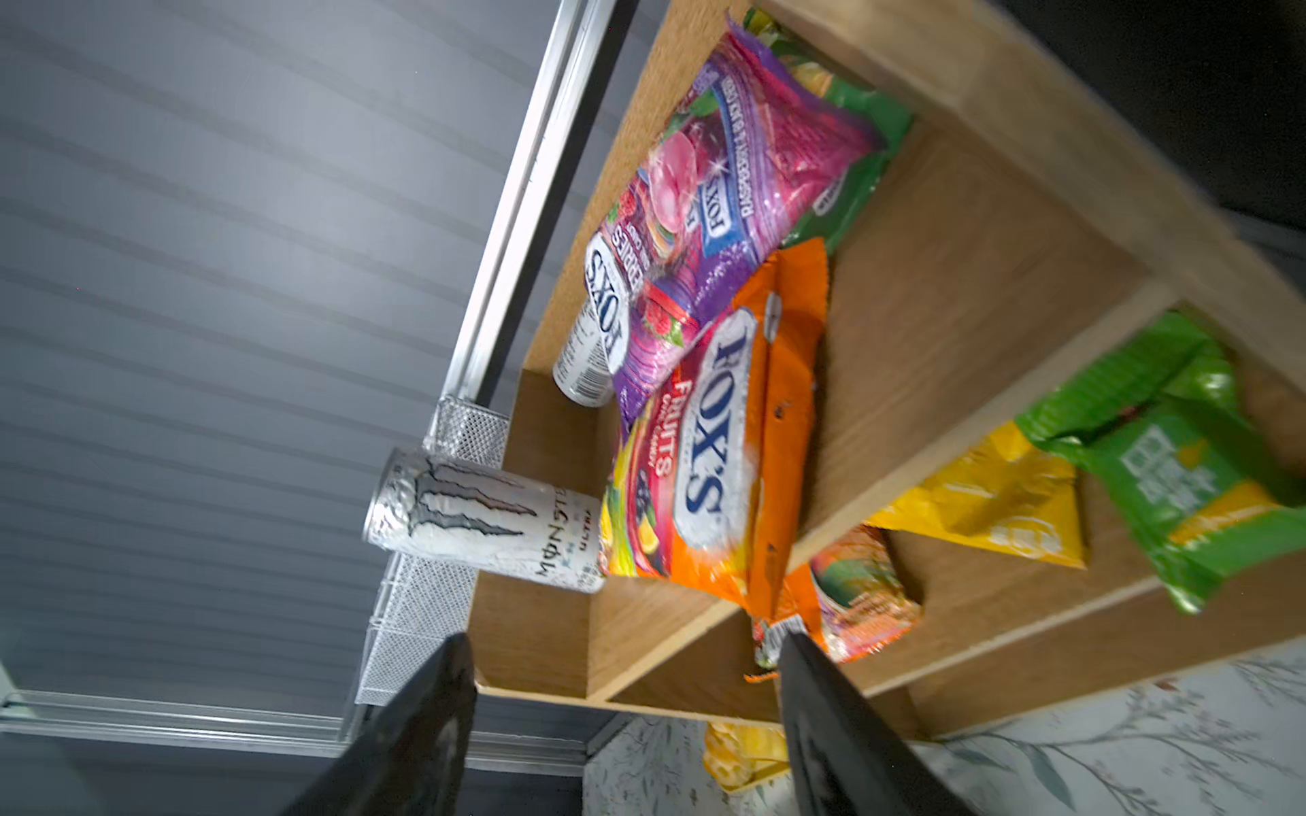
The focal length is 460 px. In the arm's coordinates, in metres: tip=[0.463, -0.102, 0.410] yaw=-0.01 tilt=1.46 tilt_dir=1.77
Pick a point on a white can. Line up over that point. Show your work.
White can: pixel (487, 515)
Where the gripper would land: (875, 714)
Offset right in the picture: about -0.140 m
Offset up in the picture: about 0.120 m
Picture right, in the arm's axes = (cos(yaw), sin(yaw)) = (cos(-0.01), sin(-0.01)) = (1.000, -0.010)
Picture up, in the arm's axes = (-sin(yaw), cos(yaw)) = (0.010, 1.000)
Move = offset right * picture right + offset up * picture up = -0.140 * (1.000, -0.010) + 0.120 * (0.010, 1.000) = (-0.139, 0.121) m
New position = tip + move = (0.463, -0.102) + (-0.139, 0.121) = (0.324, 0.019) m
Length of the move = sqrt((-0.139)^2 + 0.121^2) = 0.184 m
Lined up to begin with (within 0.02 m)? 0.184 >= 0.02, so no
